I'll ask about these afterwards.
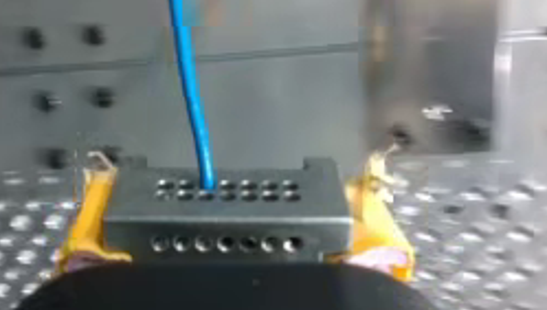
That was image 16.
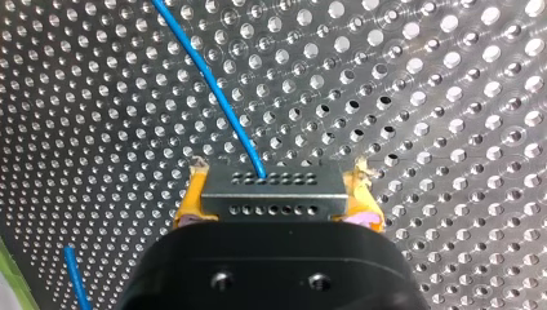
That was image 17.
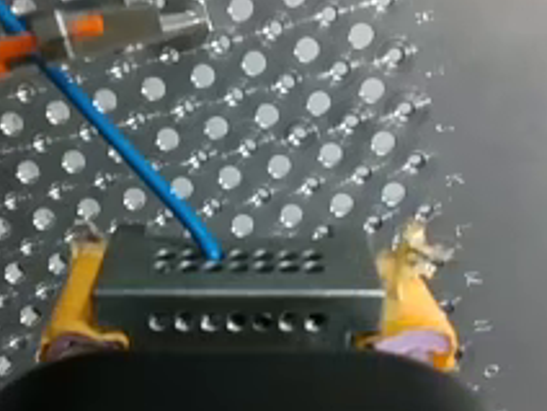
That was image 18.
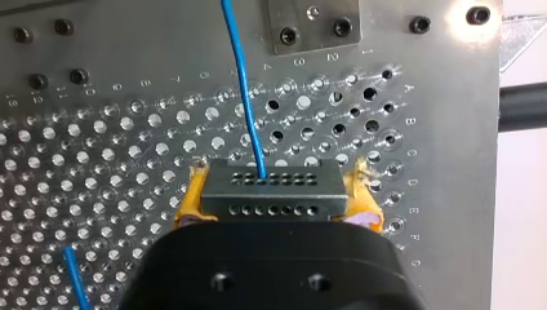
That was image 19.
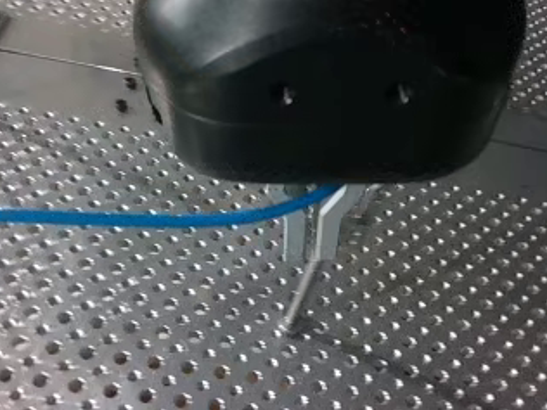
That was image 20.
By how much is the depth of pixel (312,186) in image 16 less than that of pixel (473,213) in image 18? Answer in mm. 180 mm.
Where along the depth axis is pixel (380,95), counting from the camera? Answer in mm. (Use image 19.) 235 mm.
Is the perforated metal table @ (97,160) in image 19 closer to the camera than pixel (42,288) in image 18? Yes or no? Yes.
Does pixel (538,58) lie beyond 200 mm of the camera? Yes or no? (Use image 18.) Yes.
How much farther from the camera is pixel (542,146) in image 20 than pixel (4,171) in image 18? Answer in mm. 187 mm.
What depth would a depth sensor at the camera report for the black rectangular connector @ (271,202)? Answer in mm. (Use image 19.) 111 mm.
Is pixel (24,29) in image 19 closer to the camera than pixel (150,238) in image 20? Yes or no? Yes.
